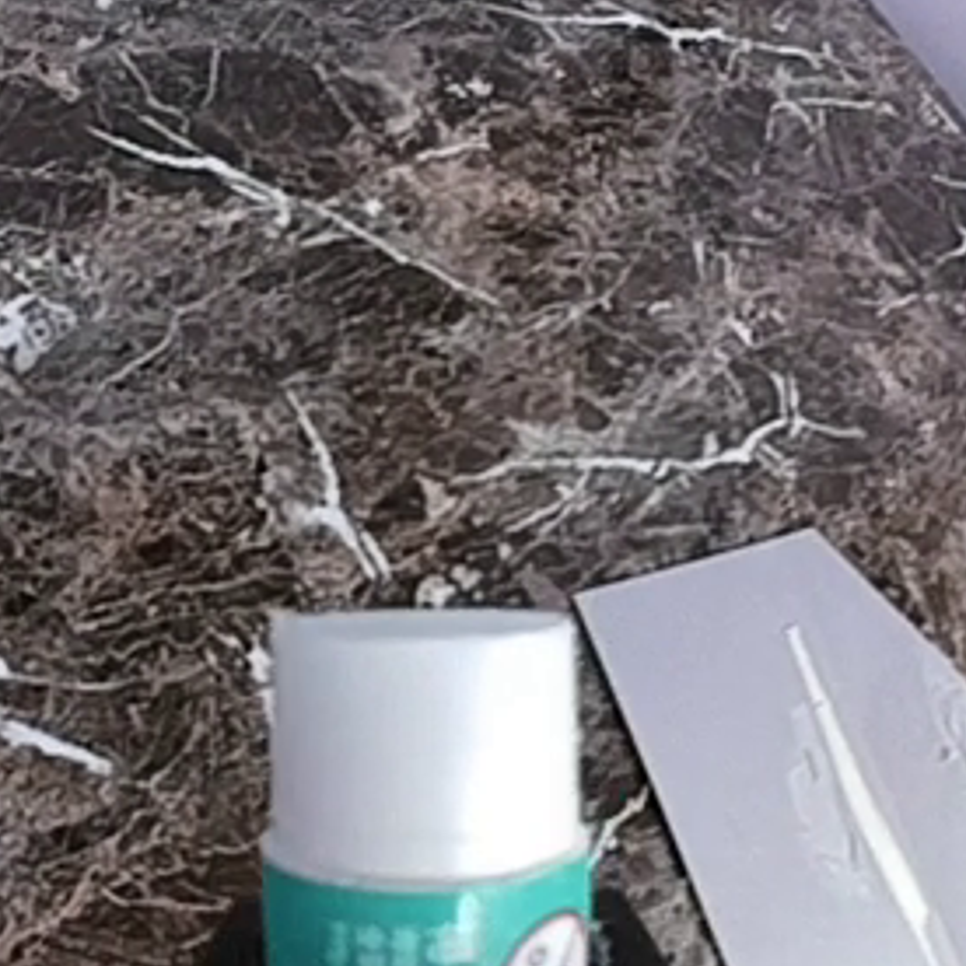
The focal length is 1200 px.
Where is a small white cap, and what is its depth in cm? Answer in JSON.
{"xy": [425, 726], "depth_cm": 7.1}
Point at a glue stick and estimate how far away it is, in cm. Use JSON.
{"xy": [425, 862], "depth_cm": 7.0}
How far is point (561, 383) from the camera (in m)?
0.462
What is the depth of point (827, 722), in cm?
41.4
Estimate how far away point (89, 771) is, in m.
0.300
